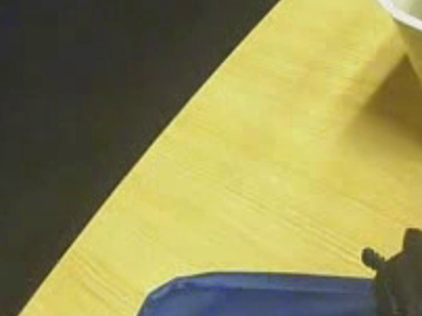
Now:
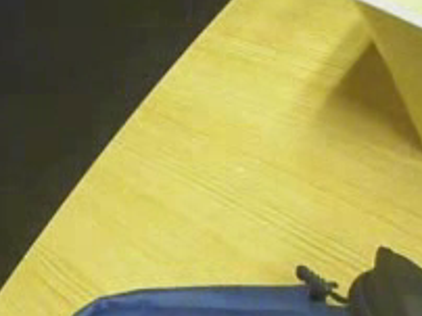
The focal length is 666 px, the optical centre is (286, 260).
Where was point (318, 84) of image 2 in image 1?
[349, 100]
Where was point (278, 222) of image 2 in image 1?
[310, 229]
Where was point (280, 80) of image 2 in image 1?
[313, 95]
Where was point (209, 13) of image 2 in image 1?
[244, 29]
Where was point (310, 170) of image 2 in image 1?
[340, 180]
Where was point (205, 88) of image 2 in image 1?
[240, 101]
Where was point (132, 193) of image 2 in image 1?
[169, 199]
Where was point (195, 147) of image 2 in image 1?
[230, 156]
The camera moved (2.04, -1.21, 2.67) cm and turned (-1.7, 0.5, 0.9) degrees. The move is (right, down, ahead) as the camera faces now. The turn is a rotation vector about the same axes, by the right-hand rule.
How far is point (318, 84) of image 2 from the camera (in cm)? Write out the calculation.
In image 1: (349, 100)
Lens distortion: too large to triangulate
Depth by eye ≈ 52.6 cm
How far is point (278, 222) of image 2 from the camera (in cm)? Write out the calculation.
In image 1: (310, 229)
Lens distortion: too large to triangulate
Depth by eye ≈ 49.0 cm
